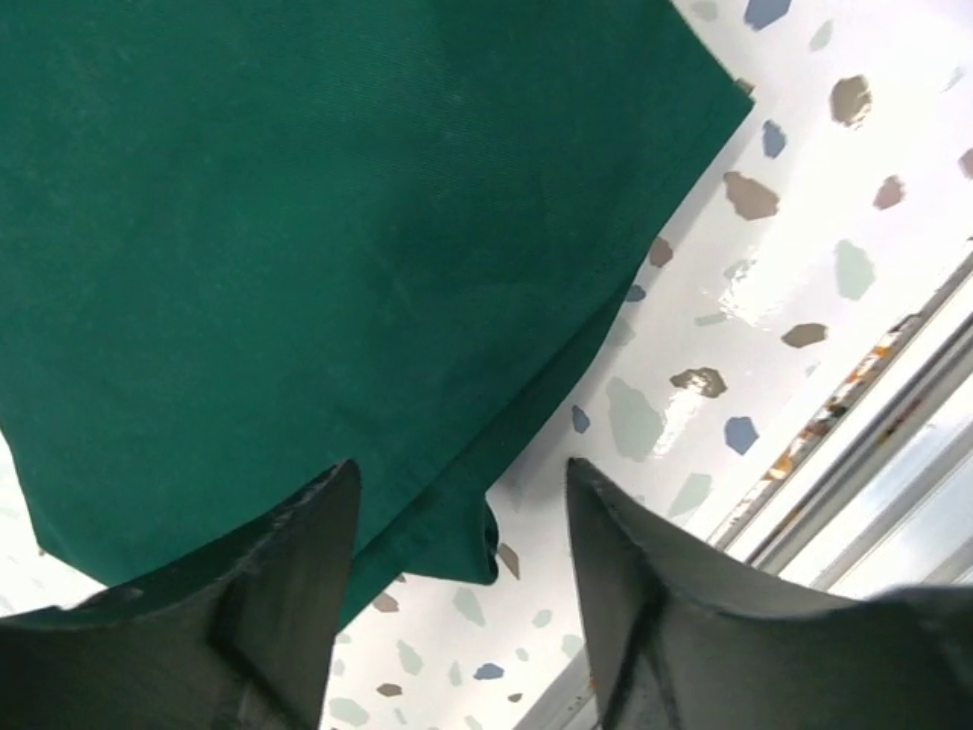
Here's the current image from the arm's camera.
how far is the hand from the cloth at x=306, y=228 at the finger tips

~8.2 cm

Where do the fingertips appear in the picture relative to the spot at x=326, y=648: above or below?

above

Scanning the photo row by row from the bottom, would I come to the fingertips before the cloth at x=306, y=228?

yes

